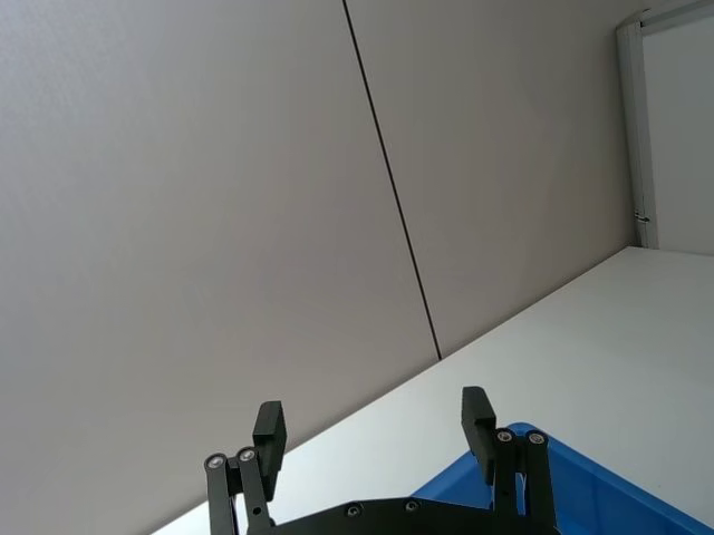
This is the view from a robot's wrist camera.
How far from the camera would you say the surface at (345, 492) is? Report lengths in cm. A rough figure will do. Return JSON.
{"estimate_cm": 42}
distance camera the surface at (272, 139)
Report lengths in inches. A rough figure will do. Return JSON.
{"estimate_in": 18}
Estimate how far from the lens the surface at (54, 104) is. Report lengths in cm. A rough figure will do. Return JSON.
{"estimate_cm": 37}
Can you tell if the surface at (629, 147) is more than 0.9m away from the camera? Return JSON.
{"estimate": false}
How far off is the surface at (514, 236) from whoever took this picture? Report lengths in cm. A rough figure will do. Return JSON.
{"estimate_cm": 65}
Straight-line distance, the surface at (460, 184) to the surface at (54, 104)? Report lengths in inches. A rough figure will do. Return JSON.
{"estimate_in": 18}
